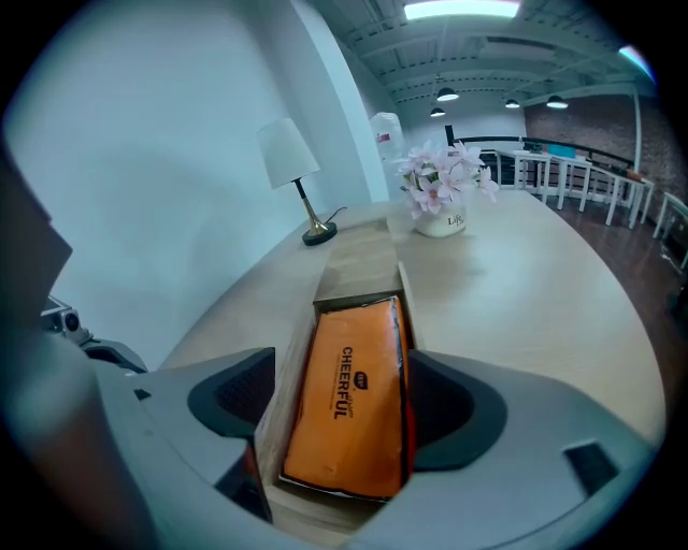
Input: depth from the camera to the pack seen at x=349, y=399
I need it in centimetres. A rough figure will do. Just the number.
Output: 9
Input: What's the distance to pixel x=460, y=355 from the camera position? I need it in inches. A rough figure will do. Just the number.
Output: 6
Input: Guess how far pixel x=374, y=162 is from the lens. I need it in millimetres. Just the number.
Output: 1069
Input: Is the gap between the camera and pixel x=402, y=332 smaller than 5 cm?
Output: No.
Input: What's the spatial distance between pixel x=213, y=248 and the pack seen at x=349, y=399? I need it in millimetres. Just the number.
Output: 599
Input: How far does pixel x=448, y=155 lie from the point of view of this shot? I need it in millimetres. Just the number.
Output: 216
